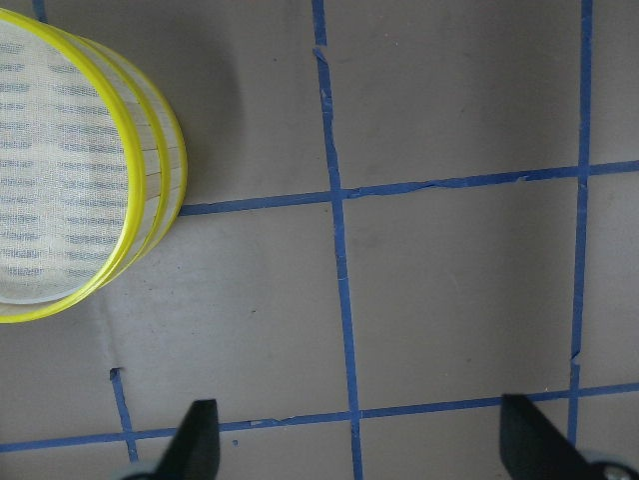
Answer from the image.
The spot at [252, 422] is how far from the camera? Use cm. Format: JSON
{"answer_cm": 50.1}

If I drew a straight line from the spot at [334, 178] to the spot at [334, 375], how long would it be? Use cm. Format: JSON
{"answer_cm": 20.7}

Camera-wise, the spot at [195, 365] or the spot at [368, 33], which is closer? Format: JSON
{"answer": "spot at [368, 33]"}

